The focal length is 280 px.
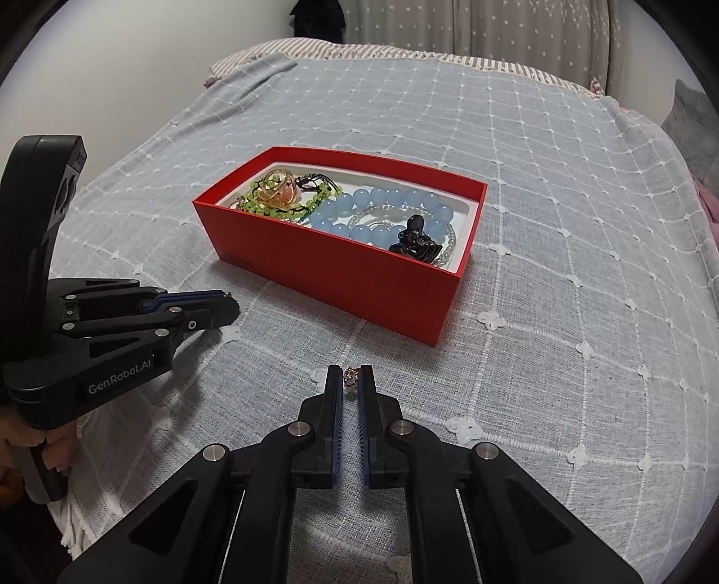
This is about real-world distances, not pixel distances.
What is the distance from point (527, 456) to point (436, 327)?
0.08m

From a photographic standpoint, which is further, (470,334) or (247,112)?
(247,112)

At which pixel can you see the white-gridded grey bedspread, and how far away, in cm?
(562, 270), 17.7 cm

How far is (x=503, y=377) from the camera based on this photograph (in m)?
0.13

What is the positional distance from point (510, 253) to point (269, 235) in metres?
0.18

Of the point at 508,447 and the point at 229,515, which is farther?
the point at 508,447

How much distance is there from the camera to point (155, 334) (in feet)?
0.32

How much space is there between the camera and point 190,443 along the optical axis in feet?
0.37

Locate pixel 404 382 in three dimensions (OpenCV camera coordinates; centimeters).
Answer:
(2.6, 3.9, 13.4)

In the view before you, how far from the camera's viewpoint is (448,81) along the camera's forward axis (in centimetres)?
51.3

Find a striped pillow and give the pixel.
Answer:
(360, 50)

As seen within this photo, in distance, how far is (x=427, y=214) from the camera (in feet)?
0.50

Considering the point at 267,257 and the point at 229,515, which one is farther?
the point at 267,257

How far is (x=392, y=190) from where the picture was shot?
16.1cm

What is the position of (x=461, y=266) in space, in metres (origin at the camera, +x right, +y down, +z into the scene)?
(0.046, -0.016, 0.109)

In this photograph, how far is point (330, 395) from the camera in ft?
0.31

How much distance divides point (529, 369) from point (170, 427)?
20.4cm

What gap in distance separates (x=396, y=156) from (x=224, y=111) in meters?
0.59

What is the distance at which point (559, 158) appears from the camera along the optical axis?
344mm
